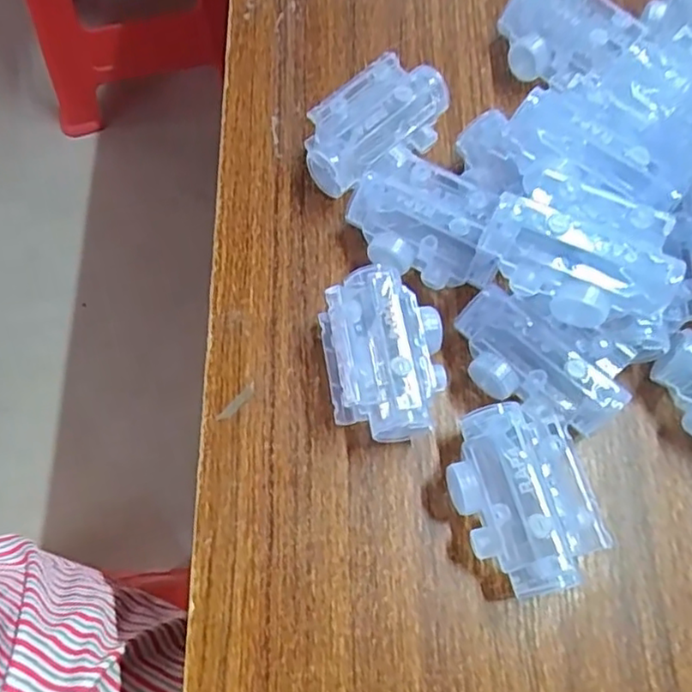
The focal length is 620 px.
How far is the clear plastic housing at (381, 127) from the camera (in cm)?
28.3
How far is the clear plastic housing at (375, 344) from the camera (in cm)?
25.3
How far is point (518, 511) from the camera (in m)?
0.221
